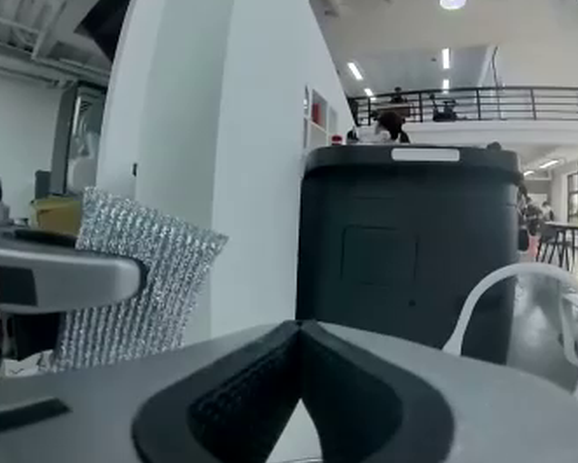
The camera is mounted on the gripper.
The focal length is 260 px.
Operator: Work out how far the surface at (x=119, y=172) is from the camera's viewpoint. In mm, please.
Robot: 1061 mm
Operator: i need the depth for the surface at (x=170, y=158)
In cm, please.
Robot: 37.8 cm
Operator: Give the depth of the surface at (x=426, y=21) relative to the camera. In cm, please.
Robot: 420.2 cm
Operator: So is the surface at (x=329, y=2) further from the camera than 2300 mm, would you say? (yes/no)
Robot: Yes
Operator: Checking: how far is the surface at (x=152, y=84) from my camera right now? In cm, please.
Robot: 40.0 cm
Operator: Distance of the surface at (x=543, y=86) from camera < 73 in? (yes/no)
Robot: No
